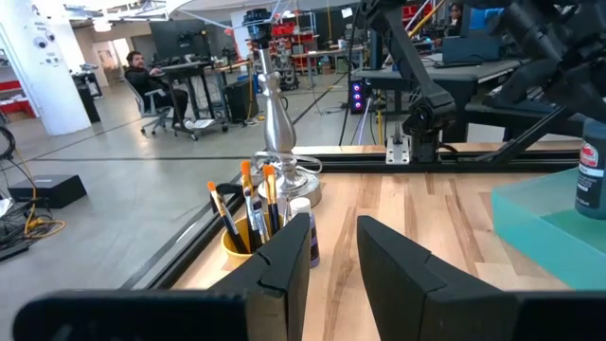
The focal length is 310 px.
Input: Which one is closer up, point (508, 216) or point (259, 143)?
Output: point (508, 216)
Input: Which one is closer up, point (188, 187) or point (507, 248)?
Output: point (507, 248)
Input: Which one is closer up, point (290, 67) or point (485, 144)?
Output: point (485, 144)
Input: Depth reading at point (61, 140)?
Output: approximately 468 centimetres
